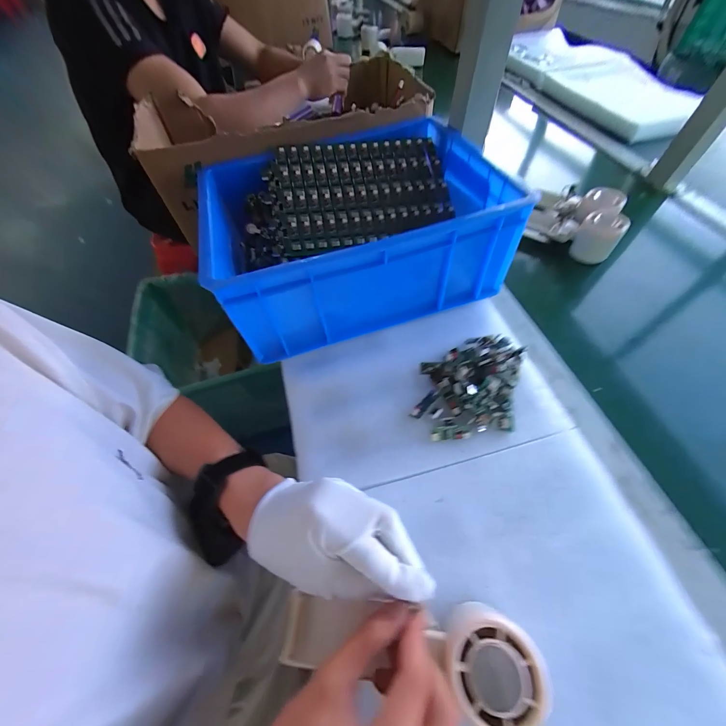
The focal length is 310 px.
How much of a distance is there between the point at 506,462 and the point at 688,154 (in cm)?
67.0

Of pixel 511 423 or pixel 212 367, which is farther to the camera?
pixel 212 367

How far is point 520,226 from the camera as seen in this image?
320 millimetres

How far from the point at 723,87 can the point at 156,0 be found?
113.9 centimetres

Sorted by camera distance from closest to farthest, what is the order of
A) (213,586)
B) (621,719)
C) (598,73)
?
1. (621,719)
2. (213,586)
3. (598,73)

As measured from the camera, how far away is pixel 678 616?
8.95 inches

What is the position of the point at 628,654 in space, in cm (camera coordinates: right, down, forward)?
(19.0, 21.0, 22.0)

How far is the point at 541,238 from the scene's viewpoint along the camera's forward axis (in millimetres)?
538

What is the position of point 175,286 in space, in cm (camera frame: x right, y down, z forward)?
(-63.8, -26.2, 104.1)

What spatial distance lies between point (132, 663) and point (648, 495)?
443mm

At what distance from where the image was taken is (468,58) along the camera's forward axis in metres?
0.38

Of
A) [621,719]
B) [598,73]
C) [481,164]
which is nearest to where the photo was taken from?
[621,719]

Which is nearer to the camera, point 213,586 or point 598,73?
point 213,586

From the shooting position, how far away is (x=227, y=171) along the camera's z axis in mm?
415

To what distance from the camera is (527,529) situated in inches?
10.28

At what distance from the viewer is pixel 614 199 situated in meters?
0.47

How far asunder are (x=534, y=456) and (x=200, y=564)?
31.5 cm

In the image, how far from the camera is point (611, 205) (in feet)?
1.55

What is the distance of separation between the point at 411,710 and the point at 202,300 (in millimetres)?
1174

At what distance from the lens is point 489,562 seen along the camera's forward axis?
25.2 centimetres

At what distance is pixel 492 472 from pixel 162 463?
0.32 m

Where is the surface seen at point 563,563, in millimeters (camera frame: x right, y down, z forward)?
(162, 162, 248)
